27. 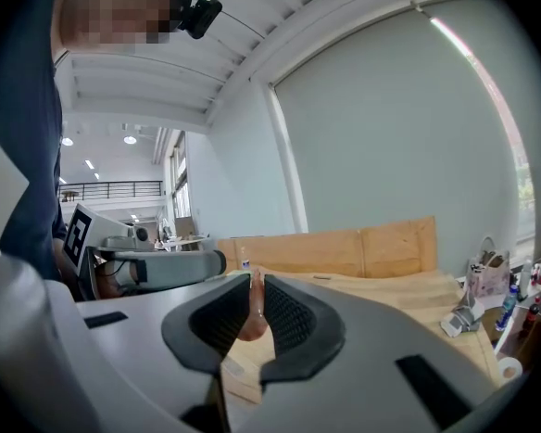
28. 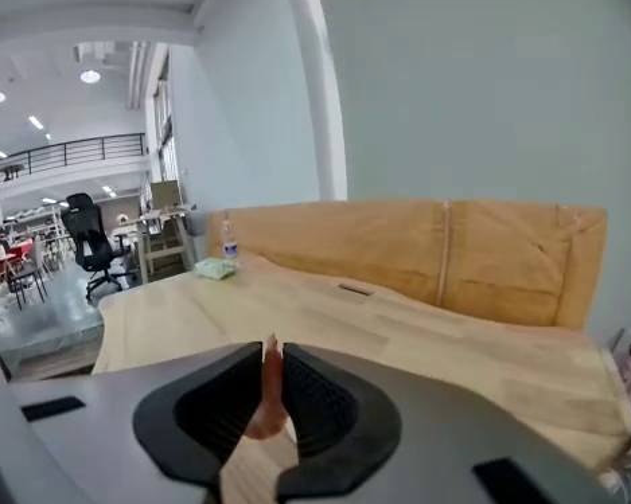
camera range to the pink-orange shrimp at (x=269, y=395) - 99 millimeters
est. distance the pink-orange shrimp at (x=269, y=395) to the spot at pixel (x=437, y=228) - 574 millimeters
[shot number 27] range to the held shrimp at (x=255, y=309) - 103 millimeters
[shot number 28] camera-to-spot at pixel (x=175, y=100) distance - 1869 millimeters
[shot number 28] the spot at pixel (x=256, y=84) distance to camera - 883 millimeters
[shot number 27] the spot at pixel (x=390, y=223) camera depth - 632 millimeters
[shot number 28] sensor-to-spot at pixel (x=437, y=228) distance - 526 millimeters
